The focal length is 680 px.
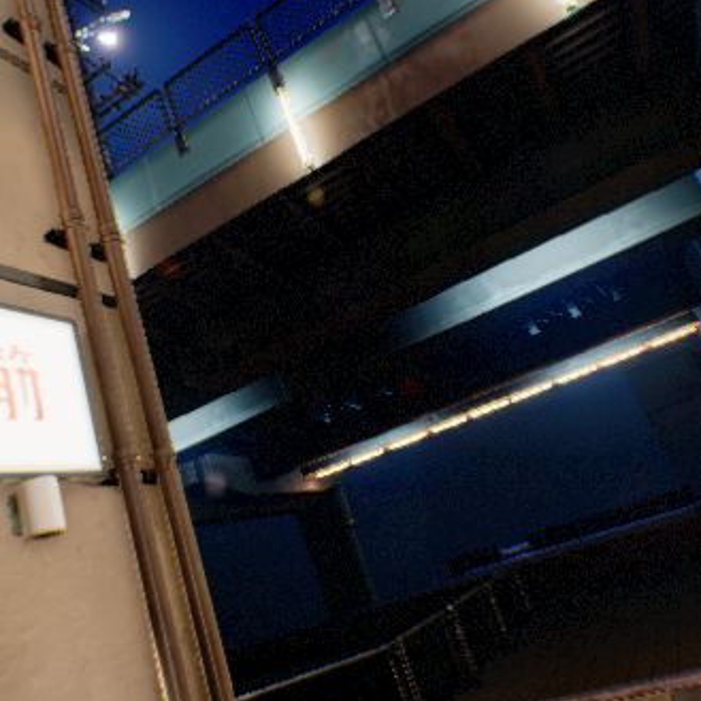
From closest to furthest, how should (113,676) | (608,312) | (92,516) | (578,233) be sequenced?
(113,676)
(92,516)
(578,233)
(608,312)

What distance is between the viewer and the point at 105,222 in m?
7.08

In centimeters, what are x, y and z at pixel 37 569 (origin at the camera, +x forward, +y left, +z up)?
(500, 239, -165)

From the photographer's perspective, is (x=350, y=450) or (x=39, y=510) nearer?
(x=39, y=510)

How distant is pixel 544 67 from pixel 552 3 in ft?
5.23

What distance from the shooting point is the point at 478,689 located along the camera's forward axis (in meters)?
11.0

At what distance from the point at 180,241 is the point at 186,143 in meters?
2.16

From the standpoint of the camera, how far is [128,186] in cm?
1468

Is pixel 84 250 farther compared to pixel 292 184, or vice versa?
pixel 292 184

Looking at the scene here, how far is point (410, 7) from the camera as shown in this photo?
40.7ft

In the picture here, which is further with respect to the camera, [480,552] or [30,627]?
[480,552]

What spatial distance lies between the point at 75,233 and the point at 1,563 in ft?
10.7

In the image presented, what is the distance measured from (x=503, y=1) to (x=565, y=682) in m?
10.6

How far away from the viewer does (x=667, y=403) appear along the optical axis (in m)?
47.9

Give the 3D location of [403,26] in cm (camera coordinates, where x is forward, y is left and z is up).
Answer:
(1242, -91, 597)

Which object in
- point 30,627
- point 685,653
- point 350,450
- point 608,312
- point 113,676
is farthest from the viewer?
point 350,450

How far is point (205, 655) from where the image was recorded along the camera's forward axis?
5885 mm

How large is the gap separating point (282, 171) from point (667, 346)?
41698 millimetres

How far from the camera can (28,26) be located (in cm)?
726

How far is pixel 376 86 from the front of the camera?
41.1 feet

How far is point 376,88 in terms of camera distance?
12519 mm

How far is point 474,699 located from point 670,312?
22979 millimetres

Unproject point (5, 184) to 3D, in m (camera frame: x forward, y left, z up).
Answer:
(6.35, 3.45, 1.66)
